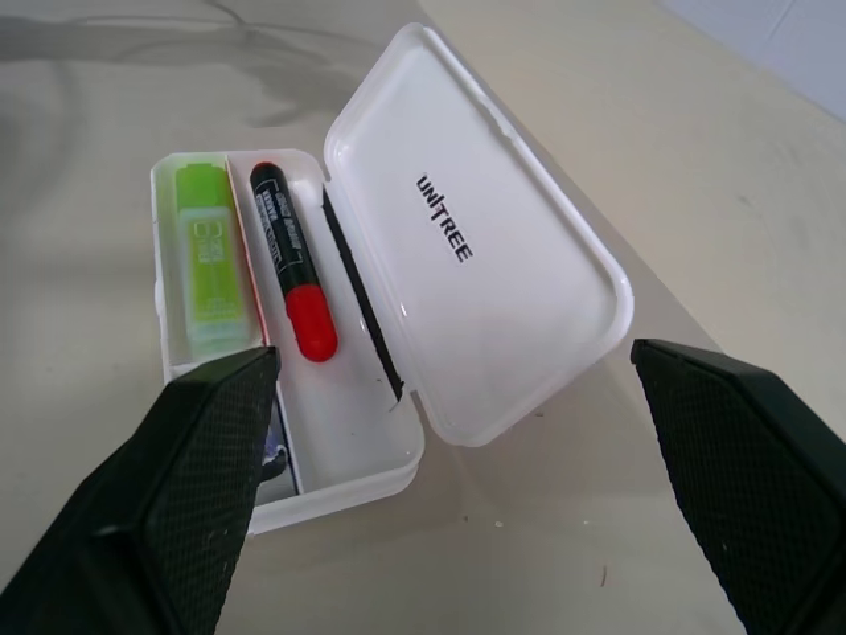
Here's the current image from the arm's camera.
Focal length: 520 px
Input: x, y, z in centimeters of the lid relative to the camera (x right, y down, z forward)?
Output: (2.9, -0.8, 18.3)
